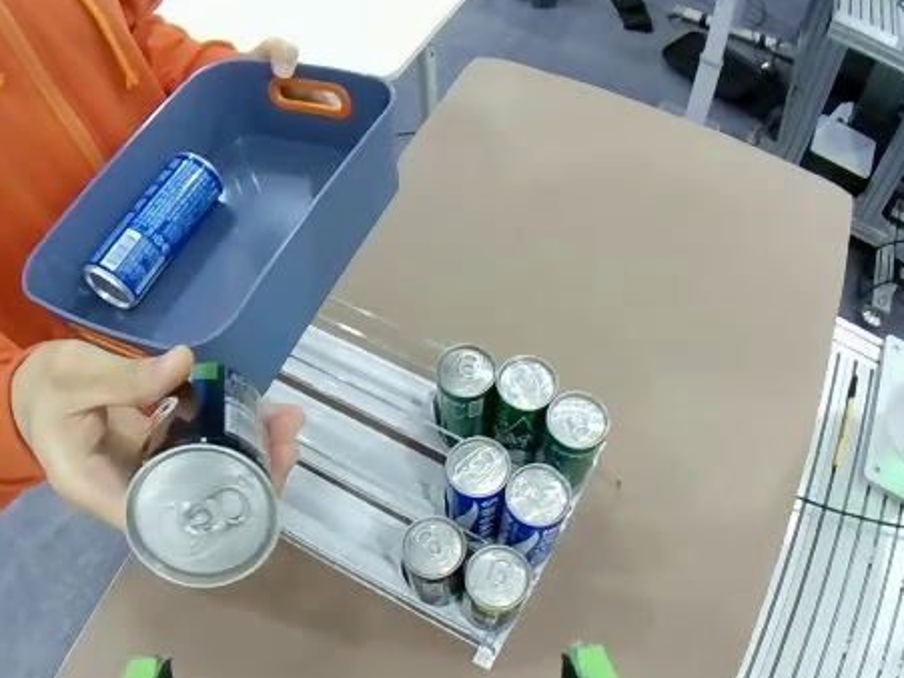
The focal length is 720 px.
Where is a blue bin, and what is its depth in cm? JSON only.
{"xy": [307, 243], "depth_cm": 47.2}
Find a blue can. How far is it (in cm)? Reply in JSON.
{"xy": [173, 205], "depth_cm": 53.6}
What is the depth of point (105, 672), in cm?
66.7
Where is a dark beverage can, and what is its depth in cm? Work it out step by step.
Pixel: (431, 544)
Endpoints: (403, 561), (462, 561)
Size in pixels = 462 - 403 = 59 px
Actual size ≈ 4.6 cm
Distance = focal length × actual size / size in pixels = 720 × 4.6 / 59 = 56.1 cm
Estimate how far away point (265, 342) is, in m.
0.477
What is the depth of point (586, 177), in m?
0.858
